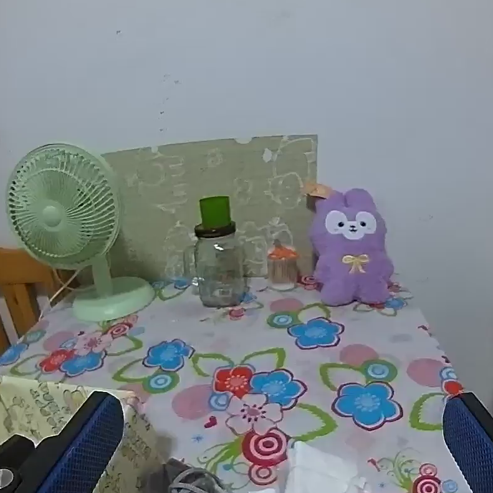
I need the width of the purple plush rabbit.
12.2 centimetres.
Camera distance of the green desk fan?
50.9 centimetres.
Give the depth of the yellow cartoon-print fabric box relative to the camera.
31.8 centimetres.
